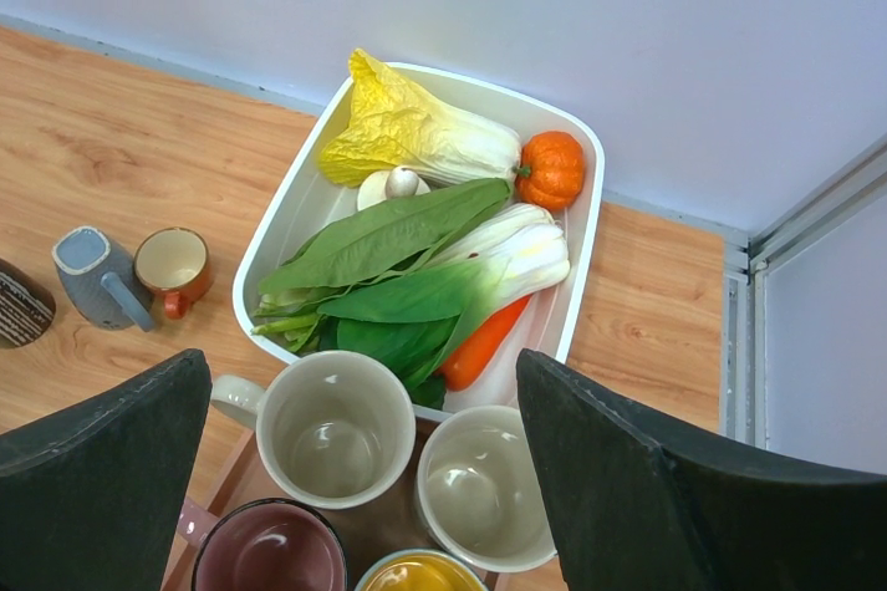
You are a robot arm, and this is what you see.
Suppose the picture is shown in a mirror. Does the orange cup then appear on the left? no
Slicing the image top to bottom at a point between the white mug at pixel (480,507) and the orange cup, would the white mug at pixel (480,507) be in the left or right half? right
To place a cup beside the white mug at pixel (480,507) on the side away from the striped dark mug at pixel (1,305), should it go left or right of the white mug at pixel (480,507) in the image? right
